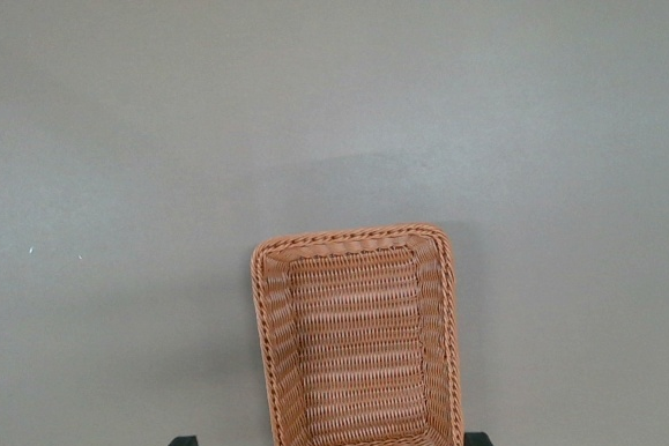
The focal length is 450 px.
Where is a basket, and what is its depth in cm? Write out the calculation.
Position in the image: (355, 305)
Edge pixels: (264, 368), (456, 349)
Apparent size = √((456 − 264)² + (368 − 349)²) = 193 px
True size ≈ 23.9 cm
Depth = focal length × true size ÷ apparent size = 450 × 23.9 ÷ 193 = 55.7 cm
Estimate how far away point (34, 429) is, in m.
0.62
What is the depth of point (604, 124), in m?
0.56
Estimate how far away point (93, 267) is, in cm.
59.1
